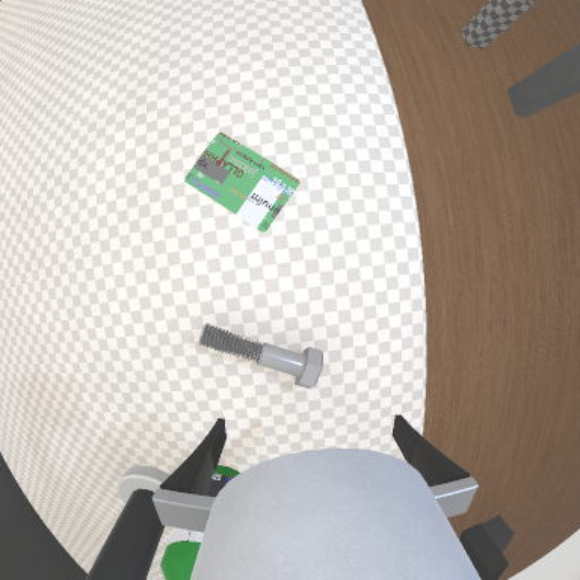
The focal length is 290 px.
[request] Robot self-check: advance 60 mm in gripper direction; still short of the card?
[reply] Yes.
[request] Where's the point at (x=373, y=171) relative to you, gripper frame, all three ways? [millimetres]
[reply] Right: 63 mm, then up: 158 mm, then forward: 126 mm.
[request] Is the point at (x=144, y=470) less than 500 mm away from the gripper tips or not?
[reply] Yes.
[request] how much do i slide the jaws over and up or down so they're lined up on the card
[millimetres]
[reply] Left: 50 mm, then up: 144 mm.
[request] Whether the bolt is to the gripper's right.
[reply] No.
[request] The point at (x=154, y=408): nearer than 90 mm to the end effector's fingertips?
[reply] No.
[request] What up/down adjustment of the end effector, in its own frame, centers it on the bolt? [millimetres]
[reply] Up: 4 mm.
[request] i need the depth for the bolt
[millimetres]
[reply] 226 mm.
